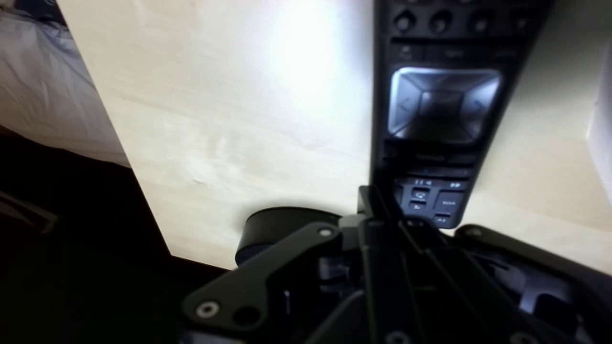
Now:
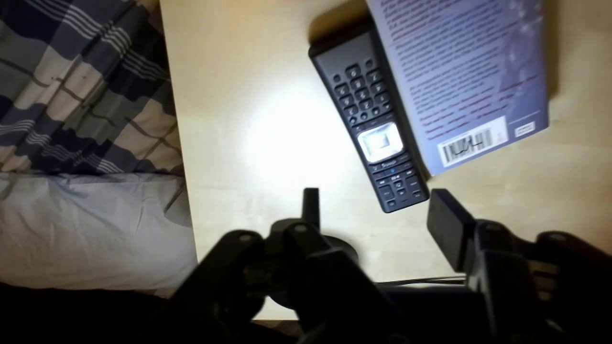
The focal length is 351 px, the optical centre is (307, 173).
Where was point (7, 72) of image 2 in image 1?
out of view
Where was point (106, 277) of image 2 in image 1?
[107, 152]
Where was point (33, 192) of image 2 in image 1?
[19, 39]
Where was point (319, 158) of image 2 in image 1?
[354, 93]
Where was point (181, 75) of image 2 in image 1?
out of view
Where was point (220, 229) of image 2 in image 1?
[169, 168]
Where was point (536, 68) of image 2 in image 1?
out of view
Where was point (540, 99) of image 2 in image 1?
out of view
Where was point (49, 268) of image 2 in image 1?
[49, 130]
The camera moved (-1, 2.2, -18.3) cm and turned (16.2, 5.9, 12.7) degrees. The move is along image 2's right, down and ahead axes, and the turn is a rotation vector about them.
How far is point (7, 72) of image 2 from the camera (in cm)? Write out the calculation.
Same point in image 1: out of view, so can't triangulate
Estimated depth ≈ 68.2 cm
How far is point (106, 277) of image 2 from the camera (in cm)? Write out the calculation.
Same point in image 1: (107, 152)
Lens distortion: small
Corrected for the turn = (107, 152) rotated by (-16.2, -5.9, -12.7) degrees = (58, 309)
Parallax in x = 58 − 106 = -48 px
Pixels from centre = 58 − 307 = -249 px
Depth = (focal length × move right − pixels from centre × move ahead) / parallax = (351 × (-1) − (-249) × (-18.3)) / (-48) = (-351 − 4556.7) / (-48) = -4907.7 / (-48) = 102.2 cm
